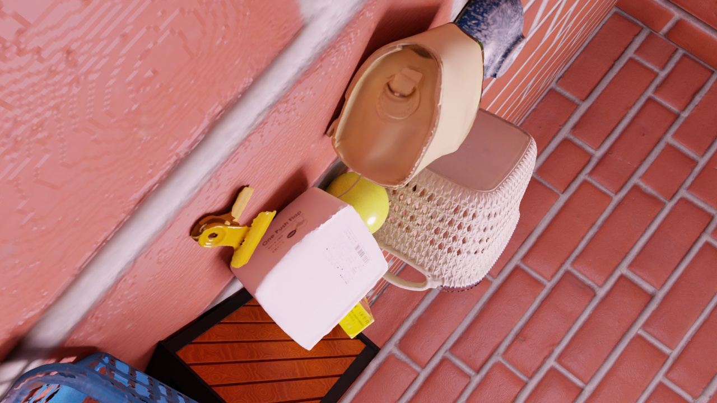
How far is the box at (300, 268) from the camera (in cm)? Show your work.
Edges: (359, 215), (265, 310)
Real size ≈ 11.8 cm
Size in pixels = sqrt((359 - 265)^2 + (310 - 215)^2) = 134 px
Focal length ≈ 510 px
Distance from the camera = focal length * real size / size in pixels = 510 * 11.8 / 134 = 44.9 cm
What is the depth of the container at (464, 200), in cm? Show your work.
Edges: (495, 115), (408, 289)
Real size ≈ 24.1 cm
Size in pixels = sqrt((495 - 408)^2 + (289 - 115)^2) = 195 px
Distance from the camera = focal length * real size / size in pixels = 510 * 24.1 / 195 = 63.0 cm
